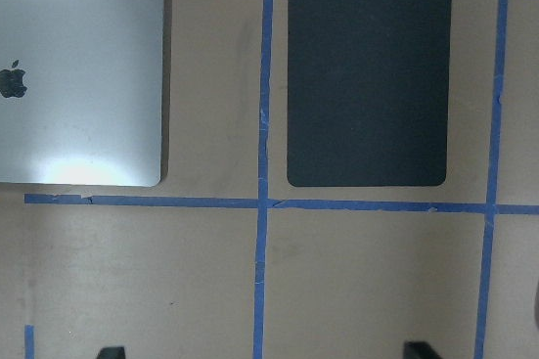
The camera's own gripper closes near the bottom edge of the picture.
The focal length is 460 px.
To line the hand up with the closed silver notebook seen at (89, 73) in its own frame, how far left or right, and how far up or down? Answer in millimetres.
left: 153 mm / up: 142 mm
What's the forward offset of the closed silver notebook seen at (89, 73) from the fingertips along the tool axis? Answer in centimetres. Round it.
32 cm
